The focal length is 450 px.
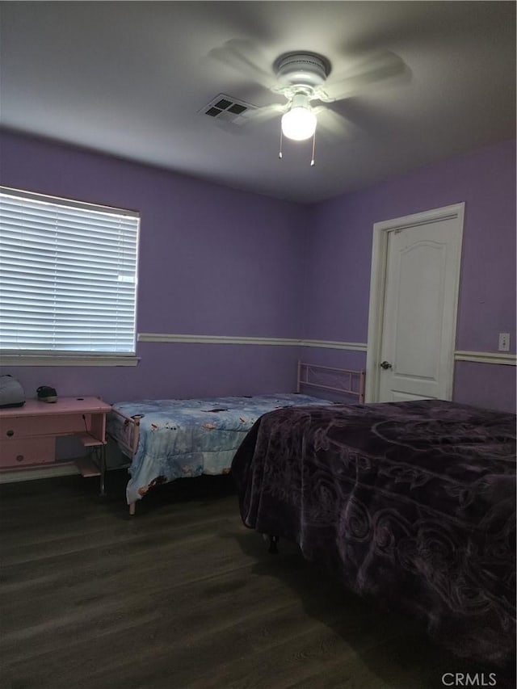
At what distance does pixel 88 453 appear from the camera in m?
3.55

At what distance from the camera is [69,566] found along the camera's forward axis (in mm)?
2184

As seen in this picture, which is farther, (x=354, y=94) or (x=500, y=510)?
(x=354, y=94)

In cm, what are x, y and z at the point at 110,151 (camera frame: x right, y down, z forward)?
(-111, -145, 339)

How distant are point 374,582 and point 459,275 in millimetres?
2317

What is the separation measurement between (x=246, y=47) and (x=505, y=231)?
1940 mm

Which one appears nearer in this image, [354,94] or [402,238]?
[354,94]

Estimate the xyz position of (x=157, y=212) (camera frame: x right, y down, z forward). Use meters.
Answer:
(-0.84, -1.11, 3.79)

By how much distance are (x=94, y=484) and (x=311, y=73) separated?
2.96m

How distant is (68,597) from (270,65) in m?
2.59

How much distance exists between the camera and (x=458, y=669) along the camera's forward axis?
1582 mm

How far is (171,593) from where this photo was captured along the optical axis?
2.00 meters

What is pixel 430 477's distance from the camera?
56.5 inches

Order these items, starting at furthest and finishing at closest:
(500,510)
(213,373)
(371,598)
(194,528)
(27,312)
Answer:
(213,373)
(27,312)
(194,528)
(371,598)
(500,510)

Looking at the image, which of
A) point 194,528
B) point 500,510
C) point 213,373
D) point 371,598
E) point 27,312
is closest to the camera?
point 500,510

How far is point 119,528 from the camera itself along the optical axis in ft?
8.59

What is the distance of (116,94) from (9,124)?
0.99 m

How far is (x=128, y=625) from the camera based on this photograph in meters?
1.77

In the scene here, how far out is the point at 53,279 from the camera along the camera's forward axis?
3398 mm

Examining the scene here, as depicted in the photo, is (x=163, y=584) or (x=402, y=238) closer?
(x=163, y=584)

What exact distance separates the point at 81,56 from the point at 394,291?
8.82 ft

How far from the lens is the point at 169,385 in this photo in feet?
12.8

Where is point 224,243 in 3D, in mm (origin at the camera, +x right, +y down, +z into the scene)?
(-308, -927, 4156)
